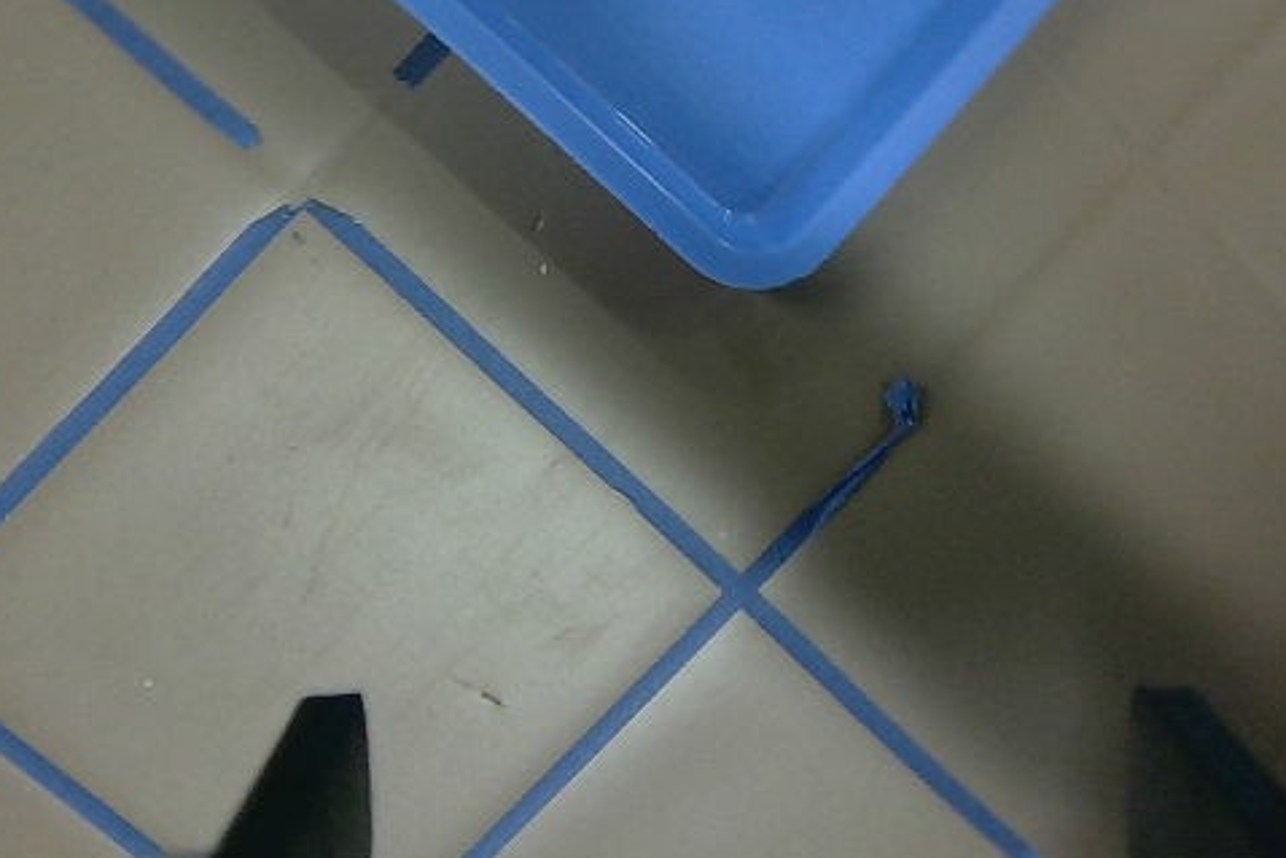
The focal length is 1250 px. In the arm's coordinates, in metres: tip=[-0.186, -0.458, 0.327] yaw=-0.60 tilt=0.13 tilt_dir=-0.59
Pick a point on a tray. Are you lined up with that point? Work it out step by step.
Tray: at (601, 12)
Going straight down, the gripper lands at: (584, 311)
Error right in the picture ~ 0.009 m
Error up in the picture ~ 0.115 m
Picture right, in the arm's axes = (cos(yaw), sin(yaw)) = (cos(-0.60), sin(-0.60)) = (0.825, -0.565)
Picture up, in the arm's axes = (-sin(yaw), cos(yaw)) = (0.565, 0.825)
Move = error right * picture right + error up * picture up = 0.009 * (0.825, -0.565) + 0.115 * (0.565, 0.825) = (0.072, 0.090) m
Target = tip + move = (-0.186, -0.458) + (0.072, 0.090) = (-0.114, -0.368) m
Distance to move = sqrt(0.072**2 + 0.090**2) = 0.115 m
Lined up (within 0.02 m)? 0.115 >= 0.02, so no
